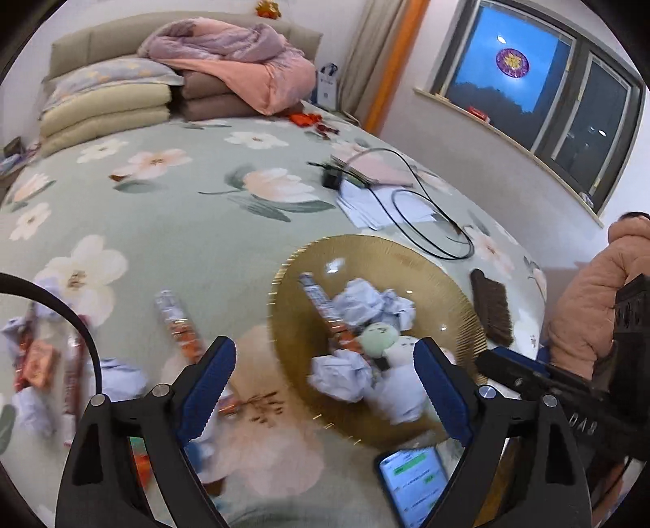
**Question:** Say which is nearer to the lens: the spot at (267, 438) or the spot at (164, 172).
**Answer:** The spot at (267, 438).

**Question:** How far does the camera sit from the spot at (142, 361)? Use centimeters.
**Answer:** 19.5 cm.

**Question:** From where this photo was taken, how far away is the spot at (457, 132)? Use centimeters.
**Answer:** 131.0 cm.

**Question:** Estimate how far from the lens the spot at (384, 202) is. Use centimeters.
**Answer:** 57.2 cm.

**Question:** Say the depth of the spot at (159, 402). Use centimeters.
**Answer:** 6.0 cm.

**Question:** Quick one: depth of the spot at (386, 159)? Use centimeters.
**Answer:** 88.0 cm.

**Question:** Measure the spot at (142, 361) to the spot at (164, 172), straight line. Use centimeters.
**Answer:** 43.0 cm.

